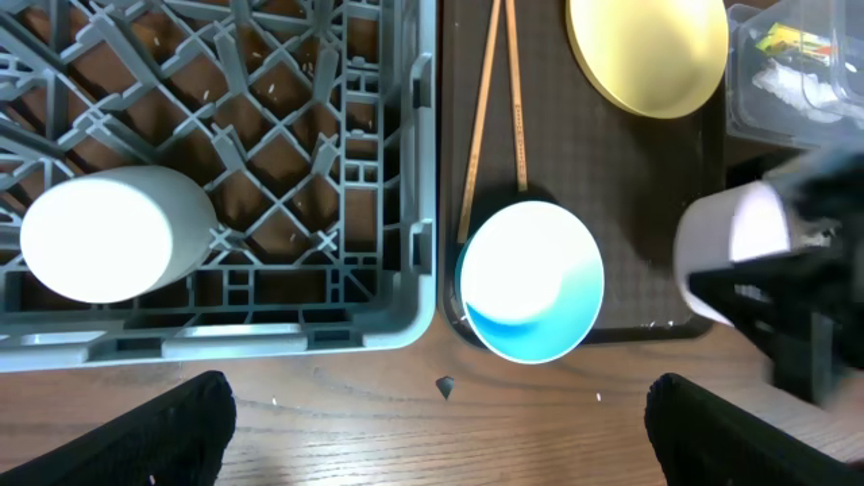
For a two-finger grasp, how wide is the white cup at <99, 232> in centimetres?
Approximately 5.7 cm.
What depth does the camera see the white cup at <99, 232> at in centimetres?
Approximately 19.0 cm.
